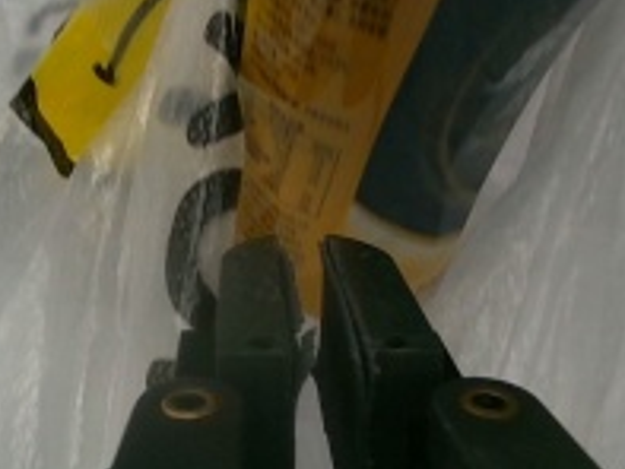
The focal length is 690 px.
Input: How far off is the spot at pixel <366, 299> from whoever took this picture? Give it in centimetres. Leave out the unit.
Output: 8.6
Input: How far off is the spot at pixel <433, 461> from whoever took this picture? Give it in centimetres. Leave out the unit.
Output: 7.1
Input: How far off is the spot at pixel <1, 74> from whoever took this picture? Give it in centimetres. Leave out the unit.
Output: 17.6
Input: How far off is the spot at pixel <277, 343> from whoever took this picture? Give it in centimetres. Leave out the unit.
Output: 7.9
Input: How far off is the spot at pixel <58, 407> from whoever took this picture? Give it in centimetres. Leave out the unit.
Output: 13.1
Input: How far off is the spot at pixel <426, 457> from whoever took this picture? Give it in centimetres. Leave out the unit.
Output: 7.5
